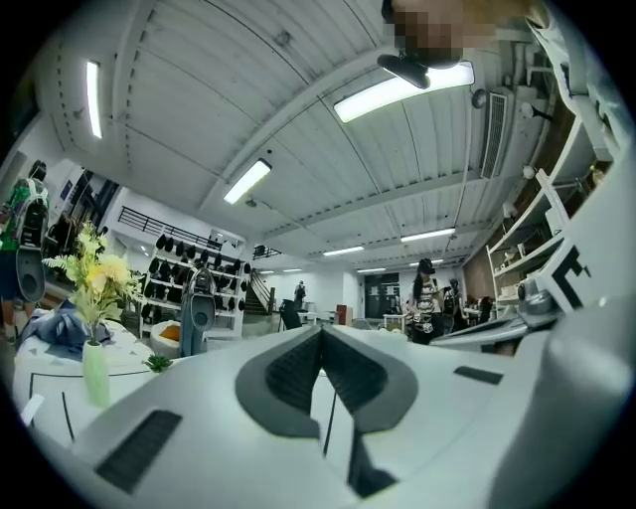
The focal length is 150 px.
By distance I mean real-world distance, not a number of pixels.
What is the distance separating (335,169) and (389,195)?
1.02 meters

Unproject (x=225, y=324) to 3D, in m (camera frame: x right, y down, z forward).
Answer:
(-2.234, 1.689, 3.040)

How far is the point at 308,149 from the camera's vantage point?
171.3cm

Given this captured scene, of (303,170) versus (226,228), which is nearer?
(303,170)

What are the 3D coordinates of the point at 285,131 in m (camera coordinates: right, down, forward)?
(-0.396, -1.454, 1.474)

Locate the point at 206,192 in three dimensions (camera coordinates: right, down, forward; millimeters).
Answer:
(-2253, -1229, 2464)

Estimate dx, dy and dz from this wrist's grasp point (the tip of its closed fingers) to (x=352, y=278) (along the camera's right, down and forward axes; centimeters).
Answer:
(118.9, 85.2, 517.5)

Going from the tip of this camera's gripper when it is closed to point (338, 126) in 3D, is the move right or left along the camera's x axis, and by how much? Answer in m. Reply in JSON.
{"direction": "right", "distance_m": 0.210}

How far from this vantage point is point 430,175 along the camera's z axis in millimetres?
1830

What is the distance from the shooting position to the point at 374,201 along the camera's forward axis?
2.45m

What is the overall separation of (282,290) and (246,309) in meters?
1.50

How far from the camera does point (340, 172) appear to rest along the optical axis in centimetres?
205.0

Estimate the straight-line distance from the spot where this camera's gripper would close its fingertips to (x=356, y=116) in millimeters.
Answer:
1544

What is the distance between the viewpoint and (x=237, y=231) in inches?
142.88

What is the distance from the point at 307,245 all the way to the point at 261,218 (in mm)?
1743

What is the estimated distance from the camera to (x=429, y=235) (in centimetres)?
277.3

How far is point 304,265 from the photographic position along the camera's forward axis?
536.0 centimetres

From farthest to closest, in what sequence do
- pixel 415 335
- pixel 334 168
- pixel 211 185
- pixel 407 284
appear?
pixel 407 284
pixel 211 185
pixel 334 168
pixel 415 335

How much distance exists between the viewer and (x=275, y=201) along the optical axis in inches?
110.85

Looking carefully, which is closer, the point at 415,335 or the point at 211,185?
the point at 415,335

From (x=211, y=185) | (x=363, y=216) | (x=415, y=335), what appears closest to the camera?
(x=415, y=335)

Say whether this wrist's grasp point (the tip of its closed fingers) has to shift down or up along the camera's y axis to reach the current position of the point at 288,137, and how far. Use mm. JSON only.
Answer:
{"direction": "up", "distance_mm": 1478}

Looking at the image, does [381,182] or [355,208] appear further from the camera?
[355,208]

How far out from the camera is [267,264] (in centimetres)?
543.6

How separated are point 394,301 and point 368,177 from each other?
392.1cm

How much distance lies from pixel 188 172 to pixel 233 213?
4.520 feet

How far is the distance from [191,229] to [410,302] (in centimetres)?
821.1
